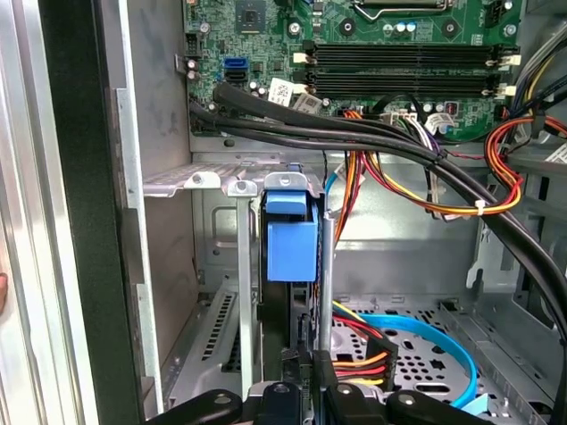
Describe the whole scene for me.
The view looks into an open metal computer case, with a green circuit board and black memory slots at the top. Black cable bundles and red, orange and yellow wires run across it, and a bright blue part sits upright in the middle near a loop of flat blue cable. Dark gripper parts show along the bottom edge.

Let me know the depth of the surface at 21,250. [m] Reply in plain English.
Roughly 0.326m from the viewpoint.

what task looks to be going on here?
Working on computer hardware inside a case.

Judge whether the surface at 440,327 lies more than 0.1m away from the camera.
Yes.

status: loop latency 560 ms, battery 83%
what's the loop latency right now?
The loop latency is 560 ms.

I need to know which is nearer the camera, the point seen at 218,177 or the surface at 343,60. Reply in plain English.
the point seen at 218,177

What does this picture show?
It shows the inside of an open computer chassis with a circuit board, bundled cables and a blue part in the middle, seen from above a dark gripper.

